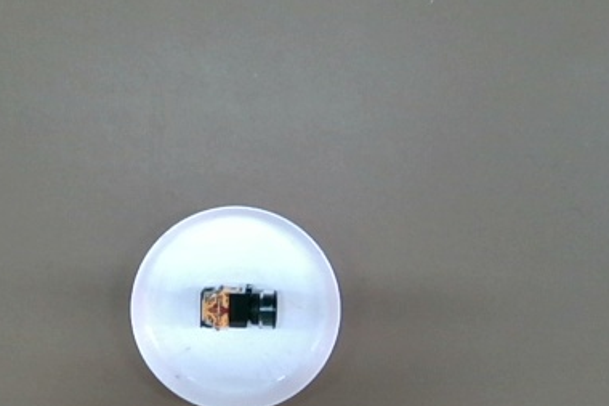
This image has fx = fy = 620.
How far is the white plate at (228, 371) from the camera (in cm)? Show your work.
Physical size ~ 18.4 cm
Opposite edges: (130, 309), (338, 309)
Size in pixels = 338 - 130 = 208 px
Depth = focal length * physical size / size in pixels = 620 * 18.4 / 208 = 54.8 cm
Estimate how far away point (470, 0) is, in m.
0.52
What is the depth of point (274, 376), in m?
0.57
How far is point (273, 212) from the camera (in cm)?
55.1
